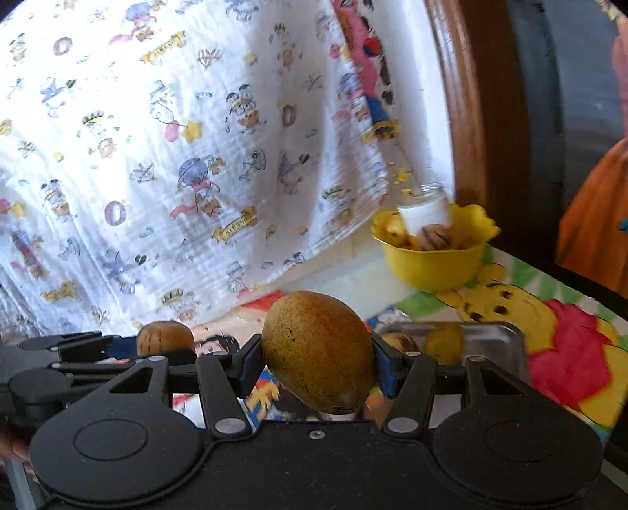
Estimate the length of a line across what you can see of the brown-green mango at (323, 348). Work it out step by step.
Real span ≈ 4.5 cm
Edges: (290, 392), (353, 310)
Apparent span = √((353 − 290)² + (392 − 310)²) = 103 px
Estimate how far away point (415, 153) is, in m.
0.543
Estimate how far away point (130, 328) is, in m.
0.382
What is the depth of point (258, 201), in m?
0.405
